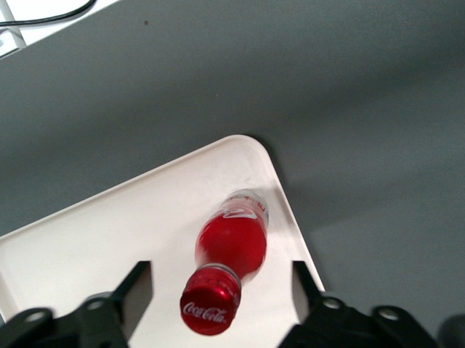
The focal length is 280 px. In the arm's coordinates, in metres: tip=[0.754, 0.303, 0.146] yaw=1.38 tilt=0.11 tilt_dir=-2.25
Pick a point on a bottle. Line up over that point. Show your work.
Bottle: pixel (230, 242)
Going straight down, the gripper lands at: (218, 270)
Offset right in the picture ≈ 0.005 m
Offset up in the picture ≈ 0.008 m
Picture right, in the arm's axes = (cos(yaw), sin(yaw)) = (cos(1.38), sin(1.38)) = (0.190, 0.982)
Picture up, in the arm's axes = (-sin(yaw), cos(yaw)) = (-0.982, 0.190)
Move = offset right × picture right + offset up × picture up = 0.005 × (0.190, 0.982) + 0.008 × (-0.982, 0.190) = (-0.007, 0.006) m
Goal = tip + move = (0.754, 0.303) + (-0.007, 0.006) = (0.747, 0.309) m
Length of the move = √((-0.007)² + 0.006²) = 0.009 m
Lined up before moving (within 0.02 m)? 0.009 < 0.02, so yes
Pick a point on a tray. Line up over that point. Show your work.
Tray: pixel (110, 232)
Going straight down, the gripper lands at: (218, 270)
Offset right in the picture ≈ -0.150 m
Offset up in the picture ≈ -0.023 m (measured in the arm's xy plane; from this camera angle, the point appears above the landing spot)
Picture right, in the arm's axes = (cos(yaw), sin(yaw)) = (cos(1.38), sin(1.38)) = (0.190, 0.982)
Picture up, in the arm's axes = (-sin(yaw), cos(yaw)) = (-0.982, 0.190)
Move = offset right × picture right + offset up × picture up = -0.150 × (0.190, 0.982) + (-0.023) × (-0.982, 0.190) = (-0.006, -0.152) m
Goal = tip + move = (0.754, 0.303) + (-0.006, -0.152) = (0.748, 0.151) m
Length of the move = √((-0.006)² + (-0.152)²) = 0.152 m
Lined up before moving (within 0.02 m)? 0.152 ≥ 0.02, so no
